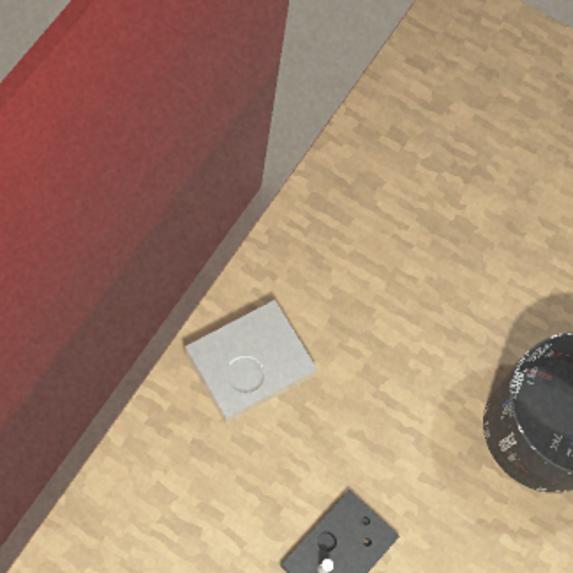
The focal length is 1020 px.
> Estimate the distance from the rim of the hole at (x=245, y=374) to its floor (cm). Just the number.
0.7
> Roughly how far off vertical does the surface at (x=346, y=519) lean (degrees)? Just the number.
90
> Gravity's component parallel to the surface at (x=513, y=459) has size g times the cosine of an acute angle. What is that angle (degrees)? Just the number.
2
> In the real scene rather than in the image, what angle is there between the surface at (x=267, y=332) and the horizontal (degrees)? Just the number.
0
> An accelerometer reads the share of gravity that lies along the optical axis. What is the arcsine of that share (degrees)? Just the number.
68
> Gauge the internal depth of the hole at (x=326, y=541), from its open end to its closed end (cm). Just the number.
1.5
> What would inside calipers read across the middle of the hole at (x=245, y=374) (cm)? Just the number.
4.3
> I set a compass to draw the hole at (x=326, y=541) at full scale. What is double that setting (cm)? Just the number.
2.1
